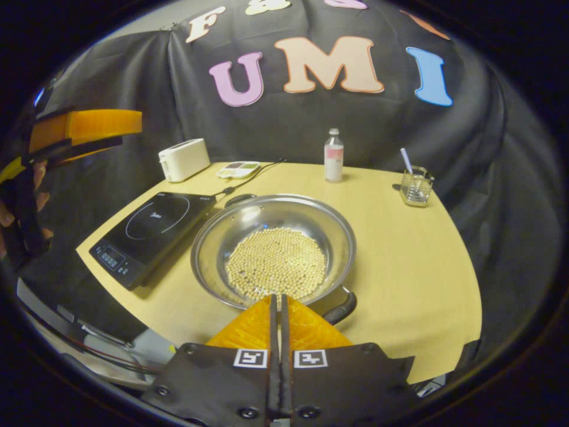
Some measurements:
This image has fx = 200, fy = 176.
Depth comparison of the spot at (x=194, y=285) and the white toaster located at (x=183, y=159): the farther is the white toaster located at (x=183, y=159).
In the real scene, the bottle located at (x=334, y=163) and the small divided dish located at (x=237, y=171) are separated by 38.3 cm, point to point.
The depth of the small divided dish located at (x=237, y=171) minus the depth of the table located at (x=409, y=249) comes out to 38.6 cm.
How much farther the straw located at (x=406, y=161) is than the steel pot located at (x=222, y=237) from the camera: 11.2 cm.
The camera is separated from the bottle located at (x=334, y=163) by 58.0 cm.
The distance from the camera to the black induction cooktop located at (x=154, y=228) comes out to 37.8 cm.
